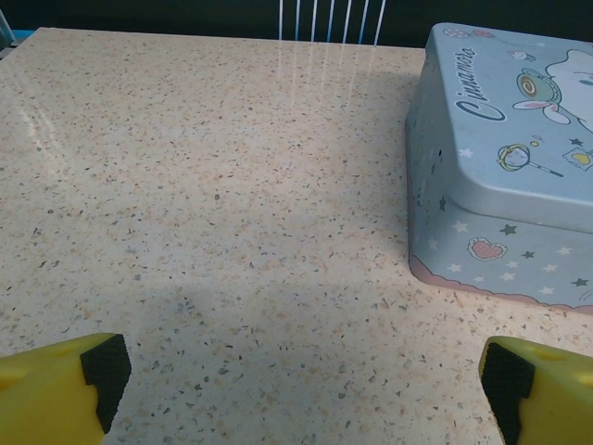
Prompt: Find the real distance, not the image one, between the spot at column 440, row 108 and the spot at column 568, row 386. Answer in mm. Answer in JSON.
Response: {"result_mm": 157}

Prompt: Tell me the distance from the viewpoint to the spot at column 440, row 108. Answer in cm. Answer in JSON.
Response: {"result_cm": 19.1}

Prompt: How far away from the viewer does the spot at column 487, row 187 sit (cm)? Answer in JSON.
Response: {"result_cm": 14.0}

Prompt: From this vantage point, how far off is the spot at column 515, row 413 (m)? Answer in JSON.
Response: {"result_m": 0.080}

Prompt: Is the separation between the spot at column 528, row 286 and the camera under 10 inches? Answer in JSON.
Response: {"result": true}

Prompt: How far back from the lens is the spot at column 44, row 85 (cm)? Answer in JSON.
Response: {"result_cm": 31.0}

